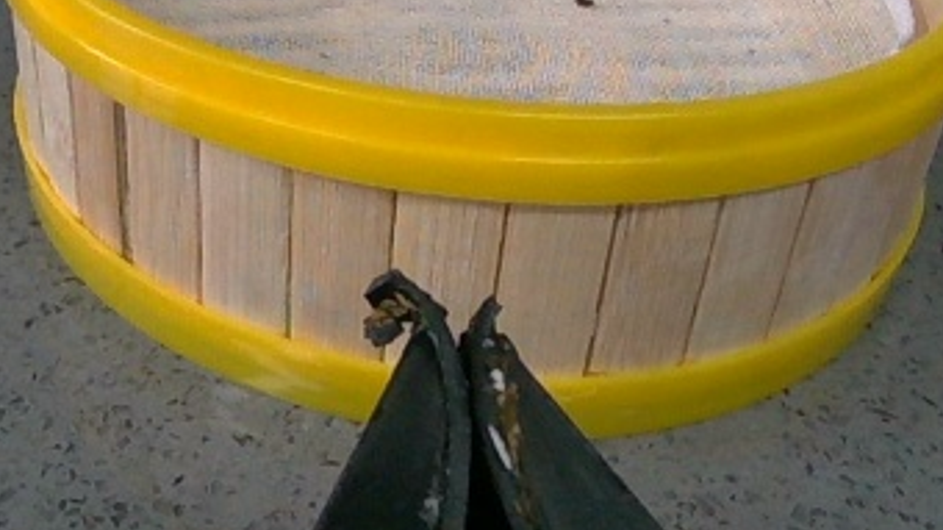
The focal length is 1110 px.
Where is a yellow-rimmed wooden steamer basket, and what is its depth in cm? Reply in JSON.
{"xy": [680, 253], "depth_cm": 18.0}
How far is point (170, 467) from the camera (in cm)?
19.0
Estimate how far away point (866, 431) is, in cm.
20.5
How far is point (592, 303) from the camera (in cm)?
18.4
